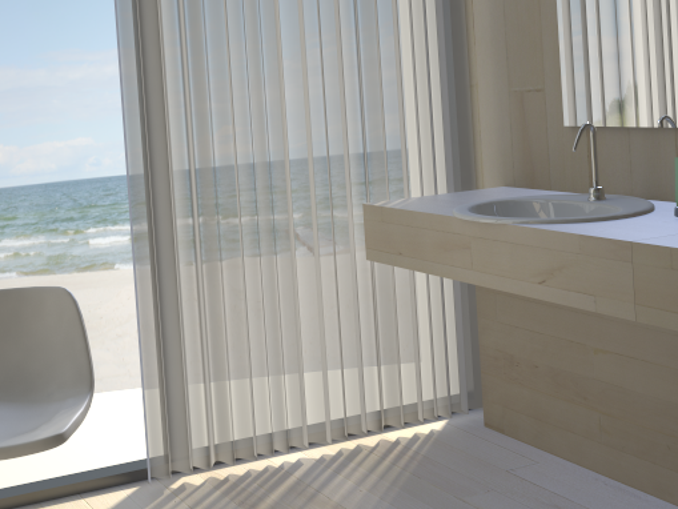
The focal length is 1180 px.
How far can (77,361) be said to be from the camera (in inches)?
121

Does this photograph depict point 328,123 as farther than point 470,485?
Yes

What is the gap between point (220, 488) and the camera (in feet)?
11.6

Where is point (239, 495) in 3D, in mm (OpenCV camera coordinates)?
(-288, 681, 3467)

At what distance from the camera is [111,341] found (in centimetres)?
1379

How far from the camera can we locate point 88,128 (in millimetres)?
13391

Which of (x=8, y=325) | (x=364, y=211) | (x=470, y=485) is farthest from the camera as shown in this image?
(x=364, y=211)

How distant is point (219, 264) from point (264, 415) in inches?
19.6

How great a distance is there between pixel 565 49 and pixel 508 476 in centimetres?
125

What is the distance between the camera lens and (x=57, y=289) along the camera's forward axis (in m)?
3.11

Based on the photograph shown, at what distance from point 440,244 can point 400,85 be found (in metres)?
0.69

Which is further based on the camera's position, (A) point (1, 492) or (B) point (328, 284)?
(B) point (328, 284)

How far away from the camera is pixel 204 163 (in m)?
3.52

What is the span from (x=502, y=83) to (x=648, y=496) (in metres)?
1.34

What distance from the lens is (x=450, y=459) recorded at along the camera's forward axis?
12.1ft

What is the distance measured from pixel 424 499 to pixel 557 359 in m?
0.59

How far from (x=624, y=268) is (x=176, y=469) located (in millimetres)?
1585

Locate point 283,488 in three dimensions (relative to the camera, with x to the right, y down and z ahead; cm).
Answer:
(-16, 67, 350)

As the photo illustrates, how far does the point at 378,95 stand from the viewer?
12.3ft

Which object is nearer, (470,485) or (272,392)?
(470,485)

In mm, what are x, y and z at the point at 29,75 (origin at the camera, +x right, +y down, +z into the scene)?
(-3514, -2023, 13130)

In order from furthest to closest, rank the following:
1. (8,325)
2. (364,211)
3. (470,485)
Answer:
(364,211)
(470,485)
(8,325)

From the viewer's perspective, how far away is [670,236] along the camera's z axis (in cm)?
265
